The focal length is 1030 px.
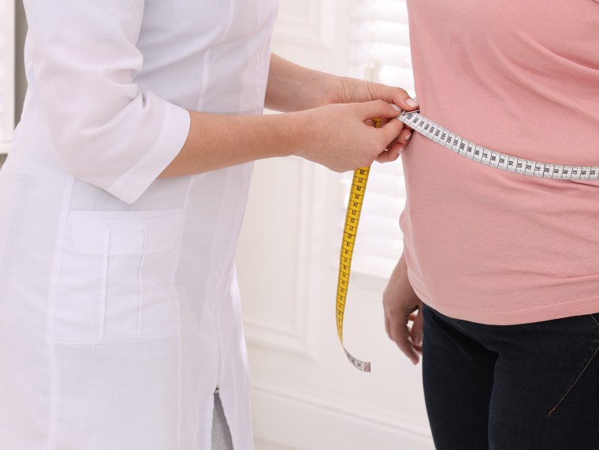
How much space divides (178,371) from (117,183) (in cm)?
26

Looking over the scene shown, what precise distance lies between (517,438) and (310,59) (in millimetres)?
1772

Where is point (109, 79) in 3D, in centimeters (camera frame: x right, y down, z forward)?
(-21, -16, 112)

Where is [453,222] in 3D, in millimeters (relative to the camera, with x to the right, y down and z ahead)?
(191, -3, 1272)

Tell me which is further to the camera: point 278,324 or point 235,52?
point 278,324

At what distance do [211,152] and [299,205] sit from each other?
1688 mm

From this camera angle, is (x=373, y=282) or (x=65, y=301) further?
(x=373, y=282)

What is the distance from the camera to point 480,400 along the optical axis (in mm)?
1363

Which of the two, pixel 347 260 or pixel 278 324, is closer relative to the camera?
pixel 347 260

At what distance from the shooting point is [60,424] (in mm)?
1249

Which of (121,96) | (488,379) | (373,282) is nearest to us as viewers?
(121,96)

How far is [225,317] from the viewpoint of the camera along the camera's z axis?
1.42 meters

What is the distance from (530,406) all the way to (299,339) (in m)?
1.80

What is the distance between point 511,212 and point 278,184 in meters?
1.76

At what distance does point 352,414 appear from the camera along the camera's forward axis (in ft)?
9.52

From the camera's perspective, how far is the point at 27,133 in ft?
4.26

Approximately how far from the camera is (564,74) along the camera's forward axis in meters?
1.16

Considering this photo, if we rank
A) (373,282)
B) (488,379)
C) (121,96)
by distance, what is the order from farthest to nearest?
1. (373,282)
2. (488,379)
3. (121,96)

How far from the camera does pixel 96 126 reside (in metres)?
1.14

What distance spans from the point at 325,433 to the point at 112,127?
6.48 feet

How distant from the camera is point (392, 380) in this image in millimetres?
2822

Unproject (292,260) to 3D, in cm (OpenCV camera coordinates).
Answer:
(-2, 10, 296)

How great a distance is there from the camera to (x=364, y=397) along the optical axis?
2889 mm
